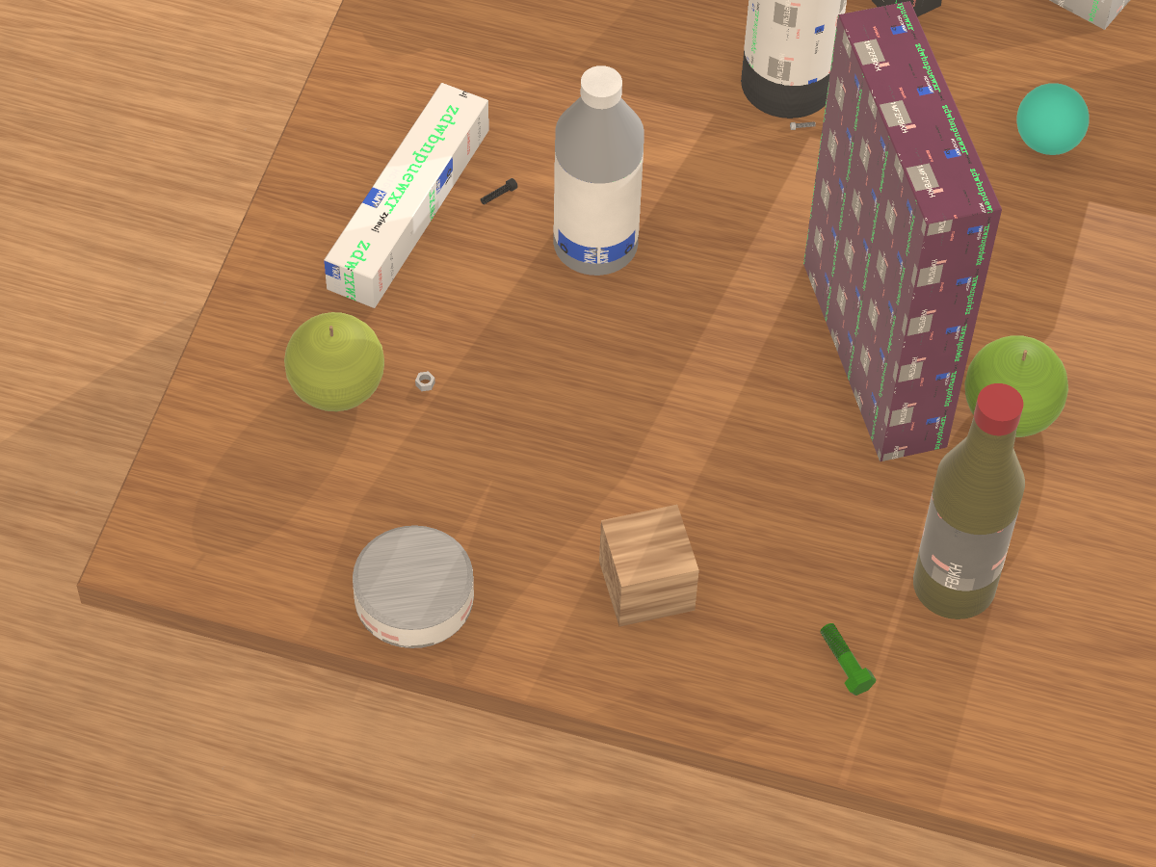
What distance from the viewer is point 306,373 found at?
2.034 meters

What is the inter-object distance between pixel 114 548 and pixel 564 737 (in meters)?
0.868

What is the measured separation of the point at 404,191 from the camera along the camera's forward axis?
7.051ft

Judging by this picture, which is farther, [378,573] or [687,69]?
[687,69]

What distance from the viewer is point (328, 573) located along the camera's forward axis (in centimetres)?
200.3

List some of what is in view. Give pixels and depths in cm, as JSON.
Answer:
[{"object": "bottle", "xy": [597, 177], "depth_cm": 205.6}, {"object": "bolt", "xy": [848, 661], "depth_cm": 195.4}]

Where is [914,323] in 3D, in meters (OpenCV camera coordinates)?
(0.232, -0.076, 1.921)

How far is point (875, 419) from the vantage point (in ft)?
6.732

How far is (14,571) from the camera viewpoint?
288.4 centimetres

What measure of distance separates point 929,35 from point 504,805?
902 millimetres

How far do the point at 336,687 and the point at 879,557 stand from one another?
935 millimetres

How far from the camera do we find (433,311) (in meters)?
2.134

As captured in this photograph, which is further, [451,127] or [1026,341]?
[451,127]

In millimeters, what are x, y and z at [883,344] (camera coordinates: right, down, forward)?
(218, -63, 1987)

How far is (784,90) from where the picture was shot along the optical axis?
2219 mm

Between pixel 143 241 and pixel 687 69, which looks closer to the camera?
pixel 687 69

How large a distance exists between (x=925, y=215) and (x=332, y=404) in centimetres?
47.7

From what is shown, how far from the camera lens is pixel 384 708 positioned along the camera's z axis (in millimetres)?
2803
